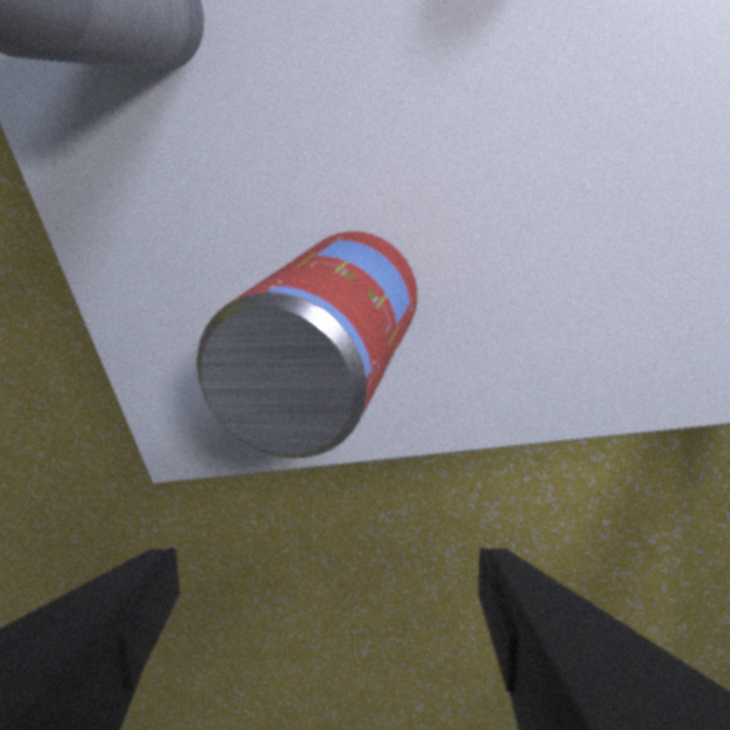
Q: The bottle at 73,5 and the can at 308,345: distance in millimeters? No need to be exact.
A: 144
Q: Please report the distance between the lens and the can at 308,345. (in millimeters) No need to be exact.
A: 209
Q: Where along the depth axis is the bottle at 73,5, counting from the camera in millimeters? No need to be exact.
A: 209
Q: Can you tell me whether the spot at 439,387 or the spot at 247,715 is closer to the camera?
A: spot at 439,387
